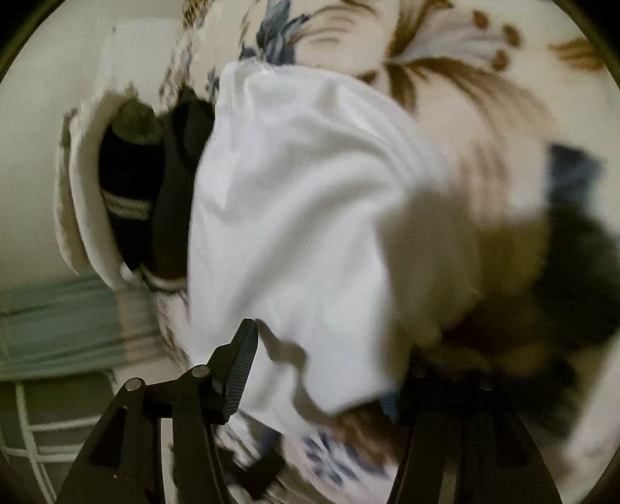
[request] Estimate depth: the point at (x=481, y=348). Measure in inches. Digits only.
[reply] 2.8
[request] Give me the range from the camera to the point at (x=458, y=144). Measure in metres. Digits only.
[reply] 0.065
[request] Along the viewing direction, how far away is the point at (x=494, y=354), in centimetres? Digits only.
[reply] 6.6
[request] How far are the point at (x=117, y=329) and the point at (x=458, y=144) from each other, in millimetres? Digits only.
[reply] 1950
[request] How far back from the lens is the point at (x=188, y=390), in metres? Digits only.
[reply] 0.067
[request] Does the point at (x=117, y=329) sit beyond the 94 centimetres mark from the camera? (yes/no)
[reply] yes
